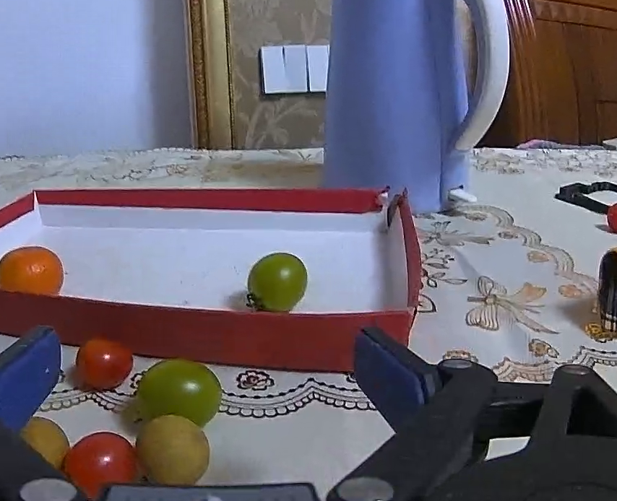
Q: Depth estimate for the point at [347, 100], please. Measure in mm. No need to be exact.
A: about 485 mm
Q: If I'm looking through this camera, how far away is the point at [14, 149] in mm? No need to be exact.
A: about 974 mm
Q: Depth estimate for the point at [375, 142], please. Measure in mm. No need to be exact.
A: about 478 mm
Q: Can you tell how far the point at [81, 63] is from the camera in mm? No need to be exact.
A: about 959 mm
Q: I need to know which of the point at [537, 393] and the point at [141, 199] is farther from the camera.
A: the point at [141, 199]
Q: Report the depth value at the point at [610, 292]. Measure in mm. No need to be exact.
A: about 292 mm
